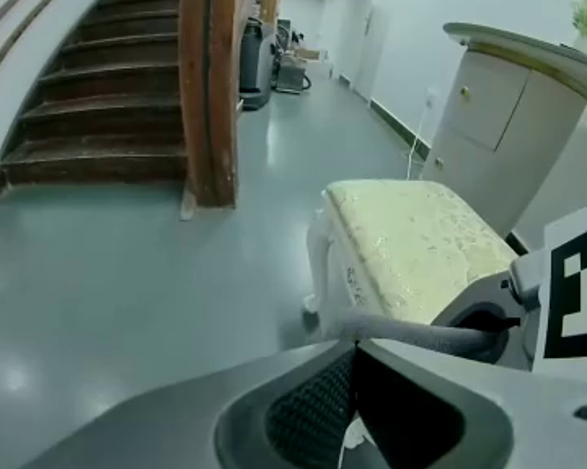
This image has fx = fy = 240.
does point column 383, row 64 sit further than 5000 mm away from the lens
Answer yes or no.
No.
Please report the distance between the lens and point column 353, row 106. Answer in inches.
95.6 in.
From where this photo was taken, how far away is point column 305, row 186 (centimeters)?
115.4 cm.
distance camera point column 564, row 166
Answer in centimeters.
56.2 cm.
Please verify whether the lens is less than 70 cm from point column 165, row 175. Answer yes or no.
No.
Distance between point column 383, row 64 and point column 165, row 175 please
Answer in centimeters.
240.1 cm.
